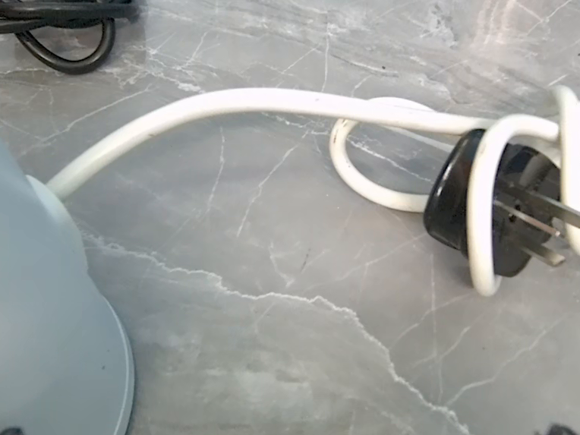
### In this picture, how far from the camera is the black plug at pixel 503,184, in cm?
16.5

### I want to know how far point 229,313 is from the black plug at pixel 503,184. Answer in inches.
4.1

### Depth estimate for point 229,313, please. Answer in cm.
18.9

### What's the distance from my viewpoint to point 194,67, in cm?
25.9

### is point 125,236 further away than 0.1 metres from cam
Yes.

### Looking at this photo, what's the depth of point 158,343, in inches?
7.2

